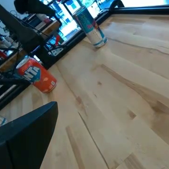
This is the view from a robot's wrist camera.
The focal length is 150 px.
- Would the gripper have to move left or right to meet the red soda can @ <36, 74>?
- left
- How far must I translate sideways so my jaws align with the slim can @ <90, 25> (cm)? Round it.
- 5cm to the left
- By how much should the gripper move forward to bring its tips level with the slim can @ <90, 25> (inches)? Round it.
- about 17in
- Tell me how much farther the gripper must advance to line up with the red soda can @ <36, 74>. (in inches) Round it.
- about 14in
